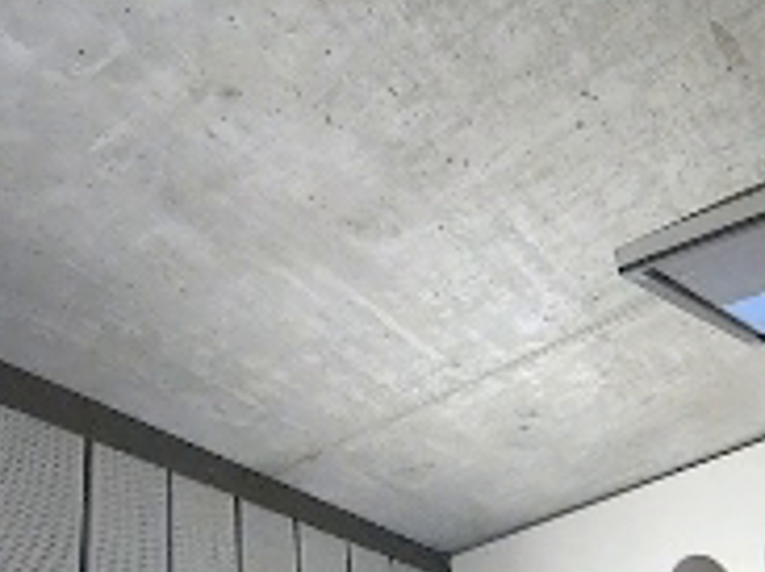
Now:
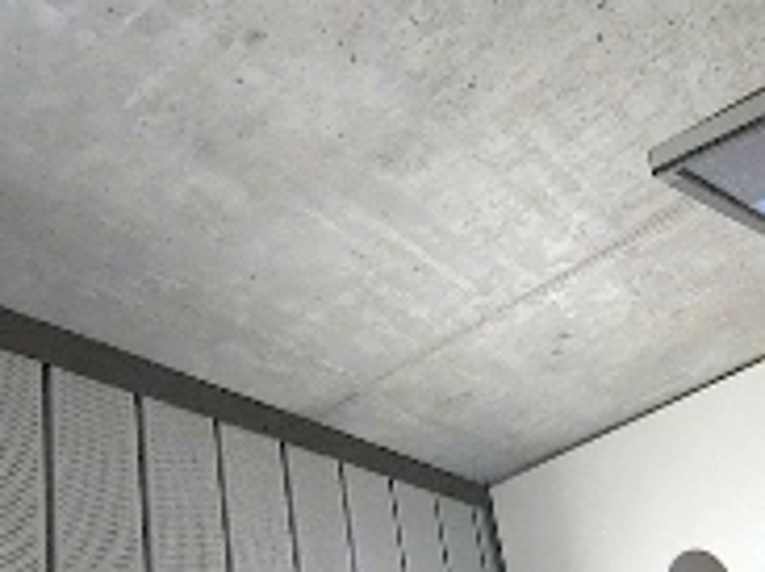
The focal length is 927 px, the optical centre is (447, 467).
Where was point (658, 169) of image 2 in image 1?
[625, 267]
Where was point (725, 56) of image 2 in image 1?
[705, 154]
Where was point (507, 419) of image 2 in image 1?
[472, 491]
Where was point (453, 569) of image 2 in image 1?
out of view
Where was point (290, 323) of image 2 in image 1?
[252, 379]
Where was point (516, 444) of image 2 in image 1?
[479, 516]
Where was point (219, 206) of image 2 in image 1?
[184, 257]
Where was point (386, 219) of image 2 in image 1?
[356, 284]
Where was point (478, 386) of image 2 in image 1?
[442, 456]
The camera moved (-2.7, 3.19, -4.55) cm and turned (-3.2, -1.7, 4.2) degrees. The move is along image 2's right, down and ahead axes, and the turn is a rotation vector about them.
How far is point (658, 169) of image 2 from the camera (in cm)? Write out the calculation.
Match in image 1: (625, 267)
Lens distortion: small, but non-square pixels can throw off triangulation
Depth ≈ 89.5 cm
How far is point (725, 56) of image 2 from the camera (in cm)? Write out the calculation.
Match in image 1: (705, 154)
Lens distortion: small, but non-square pixels can throw off triangulation
Depth ≈ 146.6 cm
